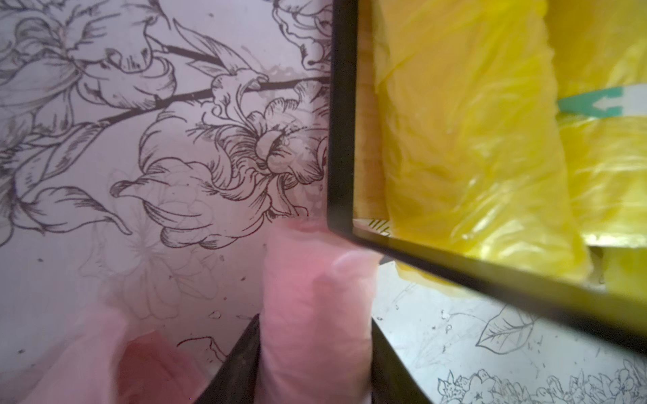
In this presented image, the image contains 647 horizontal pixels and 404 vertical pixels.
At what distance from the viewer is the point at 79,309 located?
0.295 feet

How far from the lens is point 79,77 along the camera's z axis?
0.091m

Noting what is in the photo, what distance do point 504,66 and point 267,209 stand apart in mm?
97

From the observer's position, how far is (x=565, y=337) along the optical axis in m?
0.147

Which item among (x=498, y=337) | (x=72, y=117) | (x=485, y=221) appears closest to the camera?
(x=485, y=221)

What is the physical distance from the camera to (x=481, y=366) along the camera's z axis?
0.133 metres

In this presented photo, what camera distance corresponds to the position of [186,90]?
101 mm

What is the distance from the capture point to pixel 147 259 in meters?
0.096

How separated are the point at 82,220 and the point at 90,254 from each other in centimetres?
1.4

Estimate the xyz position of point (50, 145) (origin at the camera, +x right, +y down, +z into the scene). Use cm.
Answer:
(-11.2, -2.2, 8.8)

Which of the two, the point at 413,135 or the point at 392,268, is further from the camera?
the point at 392,268

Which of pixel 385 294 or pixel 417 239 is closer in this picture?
pixel 417 239

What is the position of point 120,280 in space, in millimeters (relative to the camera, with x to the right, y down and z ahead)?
(-86, 31, 93)

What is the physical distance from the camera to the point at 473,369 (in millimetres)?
132

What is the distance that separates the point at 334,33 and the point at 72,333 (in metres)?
0.165

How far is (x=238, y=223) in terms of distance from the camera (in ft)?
0.344

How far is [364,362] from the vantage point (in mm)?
72

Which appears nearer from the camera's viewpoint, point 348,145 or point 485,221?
point 485,221

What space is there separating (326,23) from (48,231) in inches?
6.00

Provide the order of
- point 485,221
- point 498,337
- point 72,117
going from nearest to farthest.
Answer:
point 485,221 < point 72,117 < point 498,337

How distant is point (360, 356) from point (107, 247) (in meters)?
0.108

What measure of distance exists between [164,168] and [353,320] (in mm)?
97

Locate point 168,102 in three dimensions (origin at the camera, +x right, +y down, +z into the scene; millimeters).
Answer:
(-70, -42, 99)
